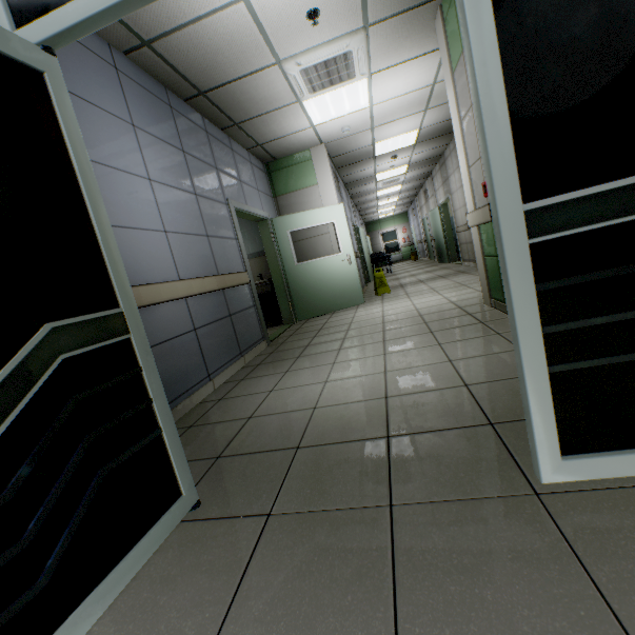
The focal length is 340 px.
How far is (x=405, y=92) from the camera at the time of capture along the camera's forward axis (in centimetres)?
537

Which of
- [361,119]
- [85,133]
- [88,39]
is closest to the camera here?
[85,133]

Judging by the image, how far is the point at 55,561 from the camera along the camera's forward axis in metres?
1.00

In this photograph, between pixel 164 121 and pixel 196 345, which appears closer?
pixel 196 345

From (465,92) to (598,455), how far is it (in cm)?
357

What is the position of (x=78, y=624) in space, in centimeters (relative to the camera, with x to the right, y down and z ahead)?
(-73, 94, 102)

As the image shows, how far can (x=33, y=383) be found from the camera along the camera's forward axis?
1.03m

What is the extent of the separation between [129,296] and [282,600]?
4.09ft

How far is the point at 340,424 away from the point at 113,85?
11.1ft

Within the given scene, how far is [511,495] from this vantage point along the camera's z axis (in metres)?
1.19

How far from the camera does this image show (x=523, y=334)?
44.5 inches

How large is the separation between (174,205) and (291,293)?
10.9 ft

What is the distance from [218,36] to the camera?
3.22 meters

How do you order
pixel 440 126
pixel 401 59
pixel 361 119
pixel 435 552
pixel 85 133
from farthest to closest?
pixel 440 126
pixel 361 119
pixel 401 59
pixel 85 133
pixel 435 552

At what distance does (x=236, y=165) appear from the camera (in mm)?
5397

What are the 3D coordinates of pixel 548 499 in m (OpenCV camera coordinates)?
(0.77, 0.61, 1.13)

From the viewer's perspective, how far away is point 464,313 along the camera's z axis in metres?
4.06

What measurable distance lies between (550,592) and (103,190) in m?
3.26

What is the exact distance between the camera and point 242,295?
4.60 metres

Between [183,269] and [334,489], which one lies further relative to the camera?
[183,269]

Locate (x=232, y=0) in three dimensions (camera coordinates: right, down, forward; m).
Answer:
(-0.72, -2.69, 2.86)

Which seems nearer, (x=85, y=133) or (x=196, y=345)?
(x=85, y=133)

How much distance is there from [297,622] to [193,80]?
4.70 metres
